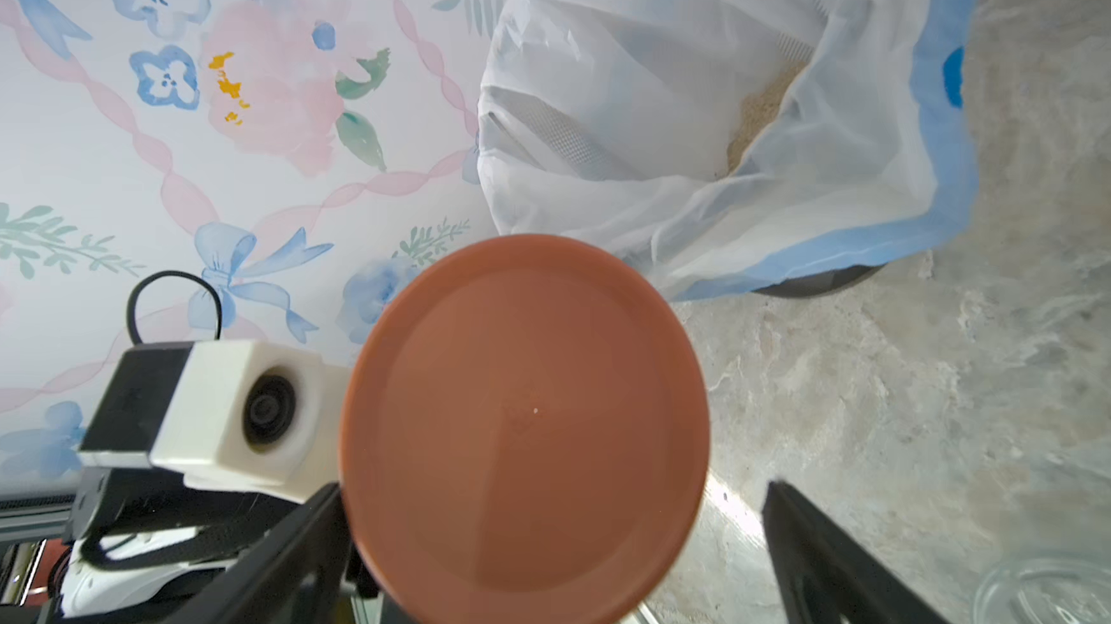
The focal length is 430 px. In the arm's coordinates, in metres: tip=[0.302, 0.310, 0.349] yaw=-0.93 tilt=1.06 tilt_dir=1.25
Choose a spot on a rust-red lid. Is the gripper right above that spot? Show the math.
Rust-red lid: at (525, 424)
Going straight down, the gripper lands at: (890, 448)
Offset right in the image ≈ 0.002 m
Offset up in the image ≈ 0.016 m
Image right, in the arm's axes = (cos(yaw), sin(yaw)) = (cos(-0.93), sin(-0.93)) = (0.598, -0.802)
Image up, in the arm's axes = (-sin(yaw), cos(yaw)) = (0.802, 0.598)
Move = offset right · image right + offset up · image up = 0.002 · (0.598, -0.802) + 0.016 · (0.802, 0.598) = (0.014, 0.008) m
Goal = tip + move = (0.302, 0.310) + (0.014, 0.008) = (0.316, 0.318) m
Distance to move = √(0.014² + 0.008²) = 0.016 m
Lined up (within 0.02 m)? 0.016 < 0.02, so yes
